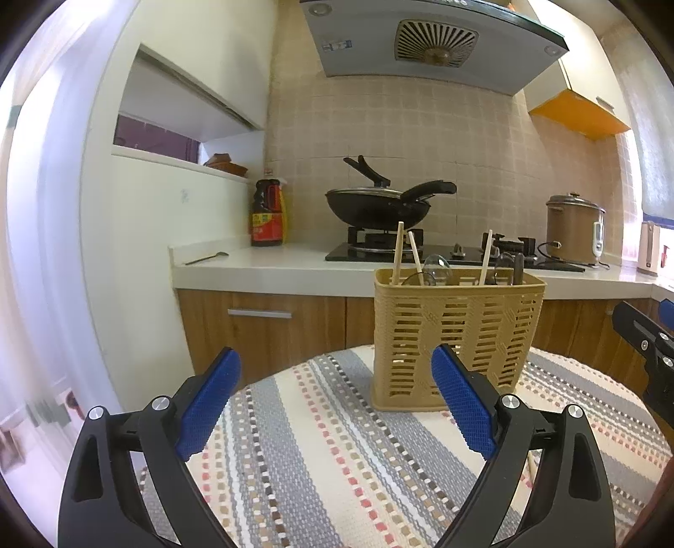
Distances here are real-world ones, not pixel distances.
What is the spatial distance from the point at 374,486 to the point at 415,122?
3.730ft

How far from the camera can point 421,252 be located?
70.0 cm

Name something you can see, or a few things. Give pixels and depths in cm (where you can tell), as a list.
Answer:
- sauce bottle (266, 220): 86.4 cm
- tan plastic utensil basket (456, 336): 22.2 cm
- striped tablecloth (320, 454): 19.8 cm
- spoon (204, 258)

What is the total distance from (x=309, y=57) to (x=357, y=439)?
1.354m

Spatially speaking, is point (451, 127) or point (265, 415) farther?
point (451, 127)

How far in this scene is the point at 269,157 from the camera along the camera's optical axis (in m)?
0.997

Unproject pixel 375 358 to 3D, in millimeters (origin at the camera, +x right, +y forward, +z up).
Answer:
(39, 252, -80)

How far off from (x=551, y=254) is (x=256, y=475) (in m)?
1.071

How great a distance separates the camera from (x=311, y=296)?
0.485 m

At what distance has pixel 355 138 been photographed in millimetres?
942

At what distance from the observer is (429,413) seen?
243mm

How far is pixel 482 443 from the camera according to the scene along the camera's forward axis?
2.29 inches

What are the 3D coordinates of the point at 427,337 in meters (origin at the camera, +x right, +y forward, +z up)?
(0.085, 0.227, -0.054)

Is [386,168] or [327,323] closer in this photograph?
[327,323]

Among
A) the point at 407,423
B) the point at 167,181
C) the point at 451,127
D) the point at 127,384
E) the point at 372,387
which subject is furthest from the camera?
the point at 451,127

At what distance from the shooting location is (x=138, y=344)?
1.287 feet

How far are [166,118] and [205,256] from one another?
22.32 inches

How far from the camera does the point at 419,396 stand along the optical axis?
0.806 feet
